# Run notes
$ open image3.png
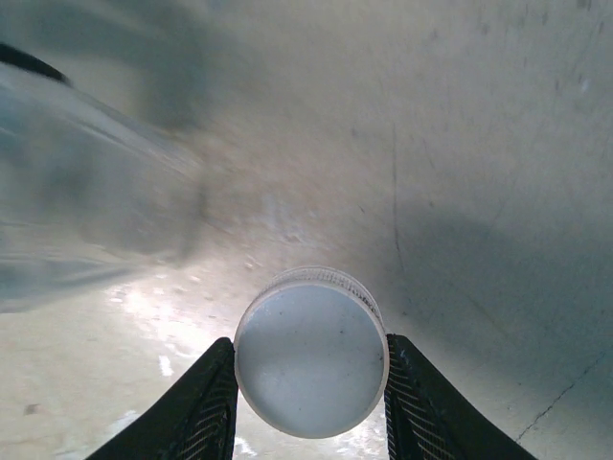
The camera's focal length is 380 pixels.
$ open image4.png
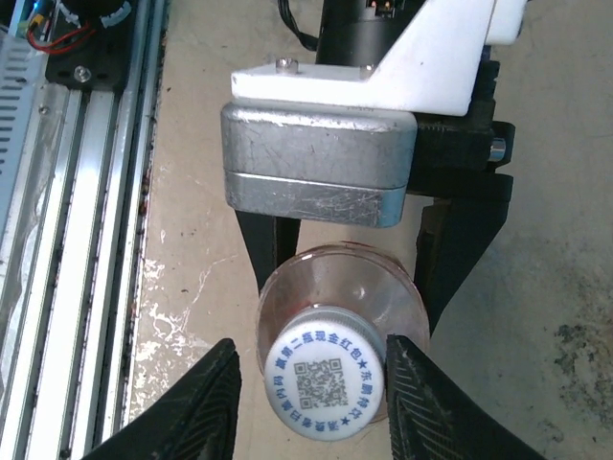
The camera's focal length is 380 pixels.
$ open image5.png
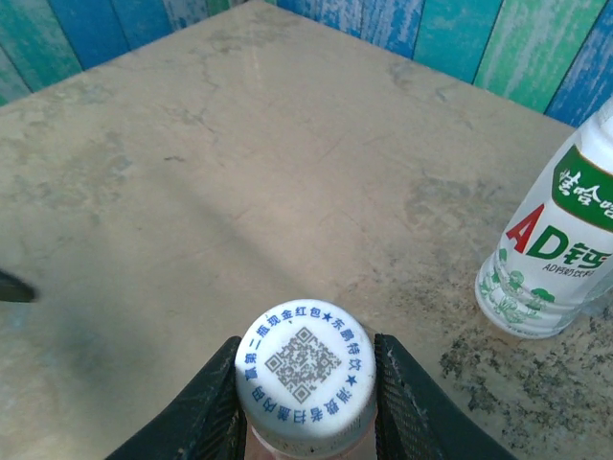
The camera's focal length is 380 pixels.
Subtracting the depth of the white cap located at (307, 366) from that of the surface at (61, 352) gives 20.0 cm.
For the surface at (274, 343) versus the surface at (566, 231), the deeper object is the surface at (566, 231).
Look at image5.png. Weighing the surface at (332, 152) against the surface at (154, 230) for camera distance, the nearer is the surface at (154, 230).
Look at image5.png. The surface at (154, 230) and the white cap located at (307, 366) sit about 30.4 cm from each other.
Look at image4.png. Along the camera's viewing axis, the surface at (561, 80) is 44.0 cm out.
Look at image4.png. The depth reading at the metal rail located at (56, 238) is 32.0 cm.
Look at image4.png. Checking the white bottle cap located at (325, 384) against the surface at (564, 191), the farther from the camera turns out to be the surface at (564, 191).
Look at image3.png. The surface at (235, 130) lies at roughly 16.9 cm from the camera.
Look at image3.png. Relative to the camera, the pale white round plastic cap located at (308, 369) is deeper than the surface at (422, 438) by 2.3 cm.
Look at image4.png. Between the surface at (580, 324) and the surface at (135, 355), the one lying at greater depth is the surface at (580, 324).
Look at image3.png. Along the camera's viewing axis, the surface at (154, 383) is 17.1 cm out.
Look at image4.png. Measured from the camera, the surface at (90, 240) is 32.2 cm away.
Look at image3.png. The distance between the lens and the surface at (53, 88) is 18.2 cm.
